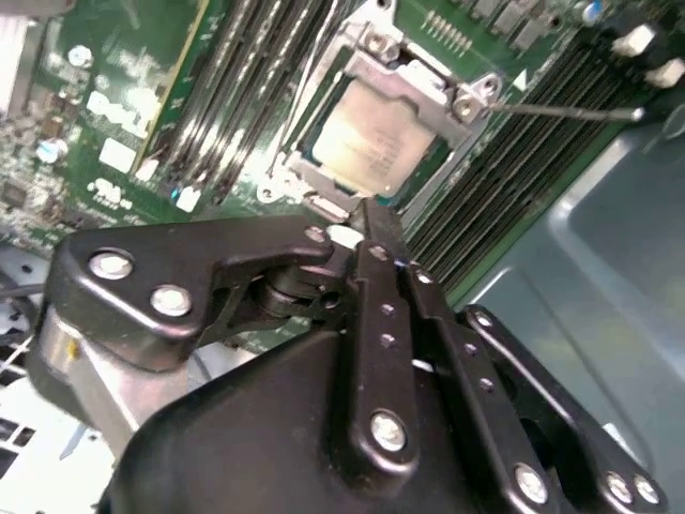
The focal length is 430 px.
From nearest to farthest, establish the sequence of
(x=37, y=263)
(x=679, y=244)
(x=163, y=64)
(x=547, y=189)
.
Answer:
(x=679, y=244)
(x=163, y=64)
(x=547, y=189)
(x=37, y=263)

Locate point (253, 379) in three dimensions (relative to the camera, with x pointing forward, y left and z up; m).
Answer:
(0.068, 0.014, -0.020)

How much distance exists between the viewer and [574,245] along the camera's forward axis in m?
0.186

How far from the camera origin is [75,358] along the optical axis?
0.070m

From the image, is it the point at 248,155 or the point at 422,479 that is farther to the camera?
the point at 248,155

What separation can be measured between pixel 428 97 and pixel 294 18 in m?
0.061

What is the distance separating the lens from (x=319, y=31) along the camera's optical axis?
16.7 cm

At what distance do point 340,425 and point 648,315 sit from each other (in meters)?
0.131

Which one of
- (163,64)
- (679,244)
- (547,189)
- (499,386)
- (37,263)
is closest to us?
(499,386)

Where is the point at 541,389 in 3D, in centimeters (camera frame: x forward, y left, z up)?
(10.2, -4.8, -3.3)

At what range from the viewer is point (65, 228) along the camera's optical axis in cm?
21.2

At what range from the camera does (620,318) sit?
0.150 meters

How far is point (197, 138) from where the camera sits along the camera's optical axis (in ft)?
0.606

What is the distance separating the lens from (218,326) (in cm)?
9.6

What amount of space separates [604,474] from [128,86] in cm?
20.5

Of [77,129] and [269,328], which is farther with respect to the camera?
[77,129]

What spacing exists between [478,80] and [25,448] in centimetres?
27.4

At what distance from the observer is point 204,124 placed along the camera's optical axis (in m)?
0.182

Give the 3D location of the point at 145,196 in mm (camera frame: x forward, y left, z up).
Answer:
(203, 94, 28)

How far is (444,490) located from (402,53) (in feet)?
0.518

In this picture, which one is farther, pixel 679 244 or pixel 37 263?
pixel 37 263

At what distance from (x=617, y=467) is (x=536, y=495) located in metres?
0.035

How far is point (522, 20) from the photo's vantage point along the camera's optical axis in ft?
0.538
